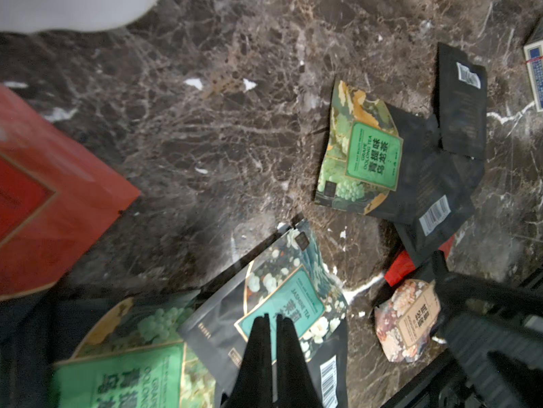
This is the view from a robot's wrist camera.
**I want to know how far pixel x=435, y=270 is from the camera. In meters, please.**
0.193 m.

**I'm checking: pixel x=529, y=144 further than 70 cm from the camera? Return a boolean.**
False

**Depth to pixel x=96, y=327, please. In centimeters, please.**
10.0 cm.

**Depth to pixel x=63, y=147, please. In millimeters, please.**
94 mm.

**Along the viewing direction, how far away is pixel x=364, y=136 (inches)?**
6.1 in.

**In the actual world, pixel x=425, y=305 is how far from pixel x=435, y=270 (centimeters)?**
3.0 cm.

